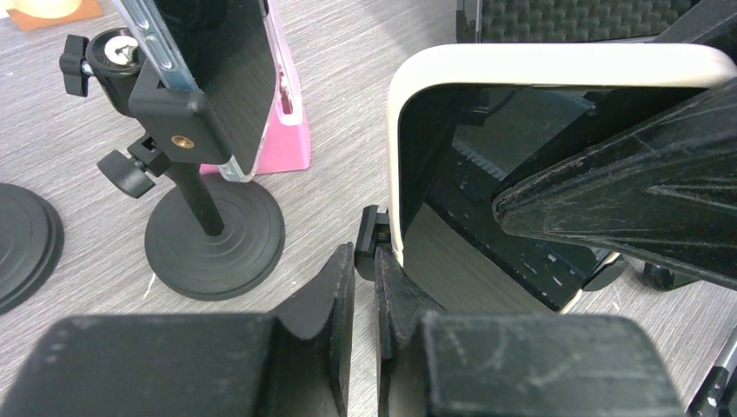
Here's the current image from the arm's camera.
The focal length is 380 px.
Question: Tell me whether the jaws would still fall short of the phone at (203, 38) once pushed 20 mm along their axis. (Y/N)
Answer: Y

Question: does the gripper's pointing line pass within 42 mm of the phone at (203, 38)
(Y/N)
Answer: N

